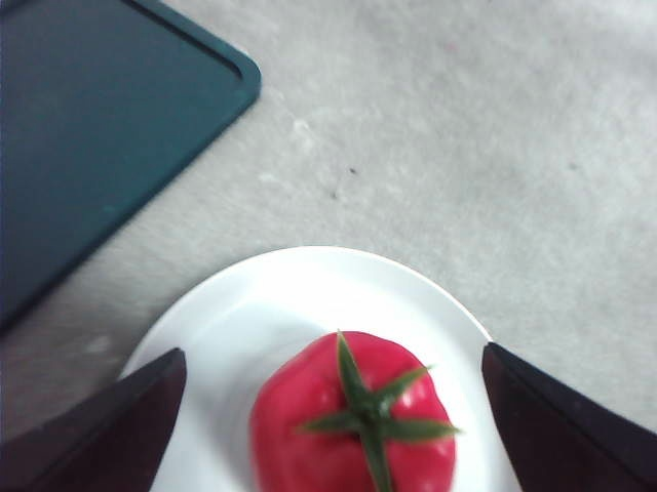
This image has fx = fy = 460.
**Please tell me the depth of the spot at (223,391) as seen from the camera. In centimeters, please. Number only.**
21.2

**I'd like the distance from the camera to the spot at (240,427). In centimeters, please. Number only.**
20.7

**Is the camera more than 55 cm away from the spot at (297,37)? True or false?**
false

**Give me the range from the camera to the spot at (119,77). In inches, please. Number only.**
11.2

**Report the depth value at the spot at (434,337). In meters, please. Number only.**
0.245

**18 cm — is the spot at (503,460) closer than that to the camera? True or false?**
false

